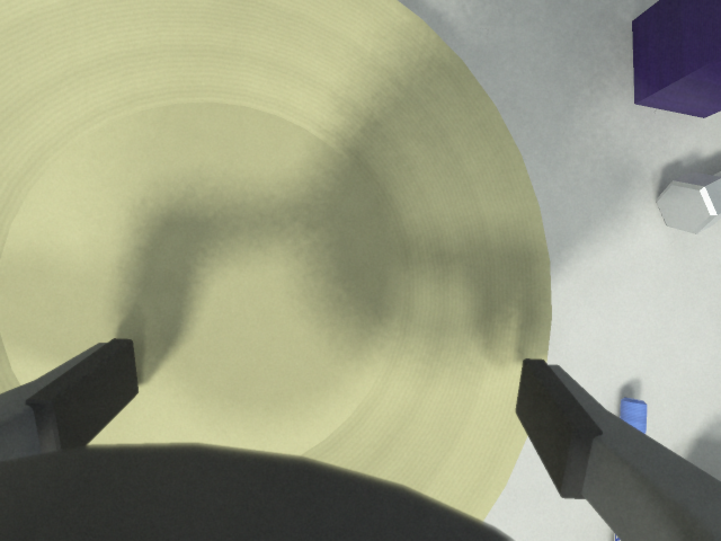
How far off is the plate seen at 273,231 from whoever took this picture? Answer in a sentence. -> From the viewpoint of this photo, the plate seen at 273,231 is 12 cm away.
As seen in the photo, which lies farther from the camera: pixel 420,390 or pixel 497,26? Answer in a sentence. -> Checking pixel 420,390 against pixel 497,26, the farther from the camera turns out to be pixel 497,26.
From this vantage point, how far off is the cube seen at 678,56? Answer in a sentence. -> The distance between the lens and the cube seen at 678,56 is 15 cm.
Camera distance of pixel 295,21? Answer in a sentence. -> Seen from the camera, pixel 295,21 lies at a depth of 12 cm.
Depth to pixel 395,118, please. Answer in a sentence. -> Pixel 395,118 has a depth from the camera of 13 cm.
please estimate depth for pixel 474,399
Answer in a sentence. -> Looking through the camera, pixel 474,399 is about 12 cm away.
